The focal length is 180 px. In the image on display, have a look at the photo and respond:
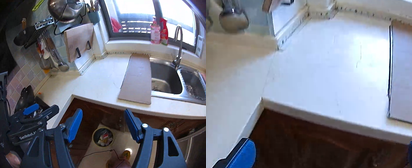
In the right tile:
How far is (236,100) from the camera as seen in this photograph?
42.5 cm

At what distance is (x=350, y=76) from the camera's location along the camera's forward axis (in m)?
0.473

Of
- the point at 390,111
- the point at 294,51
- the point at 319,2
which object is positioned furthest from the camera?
the point at 319,2

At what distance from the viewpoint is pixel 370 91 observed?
434 millimetres

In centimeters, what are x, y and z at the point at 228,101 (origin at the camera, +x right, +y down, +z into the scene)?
(-20.5, 4.2, 42.5)

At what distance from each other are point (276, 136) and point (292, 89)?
0.250 metres

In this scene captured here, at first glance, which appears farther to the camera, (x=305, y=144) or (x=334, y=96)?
(x=305, y=144)

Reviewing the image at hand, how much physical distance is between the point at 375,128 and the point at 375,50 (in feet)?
0.937

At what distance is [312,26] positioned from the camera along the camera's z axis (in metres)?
0.651

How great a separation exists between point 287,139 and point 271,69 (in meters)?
0.245

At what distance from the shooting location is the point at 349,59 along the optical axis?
0.521 metres

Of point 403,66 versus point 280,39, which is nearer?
point 403,66

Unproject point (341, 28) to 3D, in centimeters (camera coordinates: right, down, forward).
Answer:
(11.9, -20.3, 64.2)

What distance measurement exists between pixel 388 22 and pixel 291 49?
1.449 feet

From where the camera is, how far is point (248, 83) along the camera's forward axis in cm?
46.3

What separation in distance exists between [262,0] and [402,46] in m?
0.475

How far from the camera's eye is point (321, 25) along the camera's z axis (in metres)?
0.659

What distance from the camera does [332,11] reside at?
0.708 meters

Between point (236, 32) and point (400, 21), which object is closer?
point (236, 32)

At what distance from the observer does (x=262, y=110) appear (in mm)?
445

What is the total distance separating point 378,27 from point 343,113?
0.442 m

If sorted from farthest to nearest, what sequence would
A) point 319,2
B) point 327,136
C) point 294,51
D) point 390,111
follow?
point 319,2 → point 294,51 → point 327,136 → point 390,111

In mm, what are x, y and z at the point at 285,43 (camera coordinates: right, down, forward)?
(-79, -132, 581)
